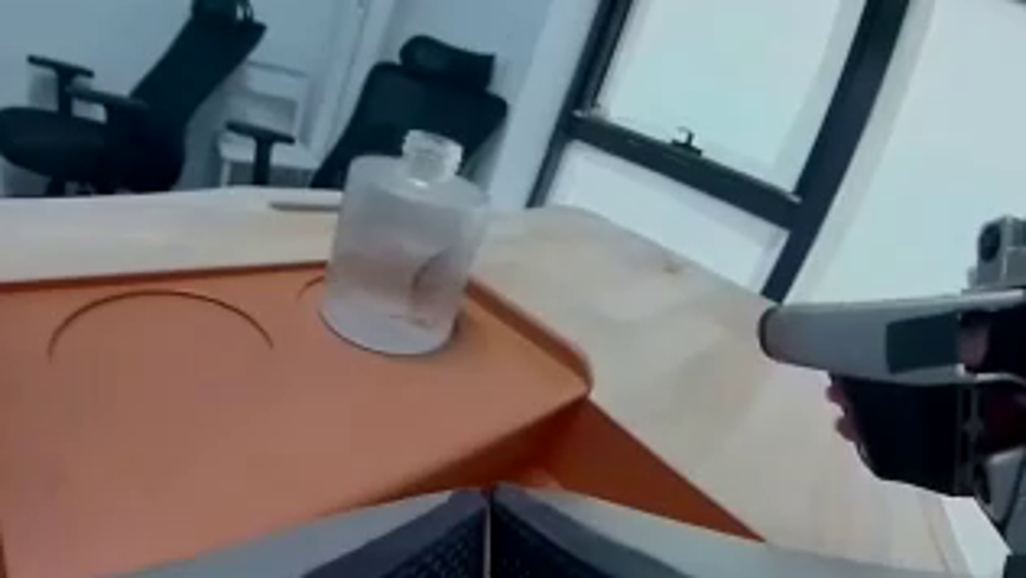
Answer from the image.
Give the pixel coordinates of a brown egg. I can't answer that: there isn't a brown egg in the photo.
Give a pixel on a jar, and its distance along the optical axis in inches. [400, 251], 7.5 in
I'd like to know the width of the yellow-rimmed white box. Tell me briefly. I'd need a view that shows the yellow-rimmed white box, and this one doesn't.
